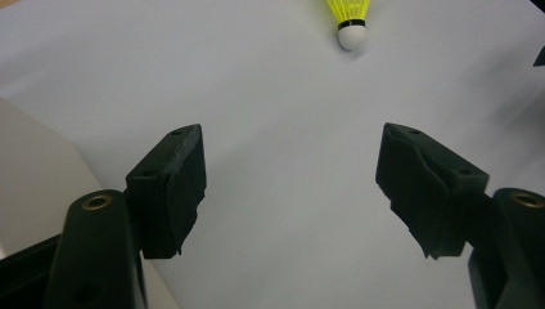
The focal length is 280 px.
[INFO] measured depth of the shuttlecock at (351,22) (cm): 26.6
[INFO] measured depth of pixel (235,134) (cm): 24.7
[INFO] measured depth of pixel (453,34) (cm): 31.6
